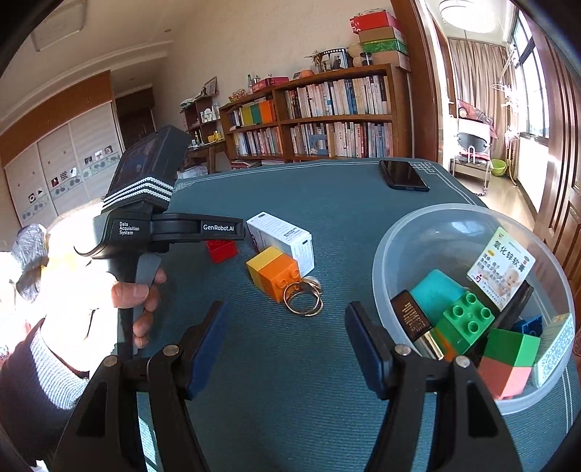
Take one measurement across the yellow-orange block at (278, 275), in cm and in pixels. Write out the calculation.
Real size ≈ 2.6 cm
Edge pixels: (266, 264), (289, 284)
Size in pixels = √((289 − 266)² + (284 − 264)²) = 30 px
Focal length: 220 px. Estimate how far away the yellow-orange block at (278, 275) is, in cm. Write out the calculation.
Depth = focal length × real size / size in pixels = 220 × 2.6 / 30 = 19.1 cm
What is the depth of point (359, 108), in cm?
96.3
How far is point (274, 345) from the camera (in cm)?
16.3
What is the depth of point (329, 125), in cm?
114.3
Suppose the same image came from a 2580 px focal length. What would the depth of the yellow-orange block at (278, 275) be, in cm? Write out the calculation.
Depth = focal length × real size / size in pixels = 2580 × 2.6 / 30 = 223.6 cm
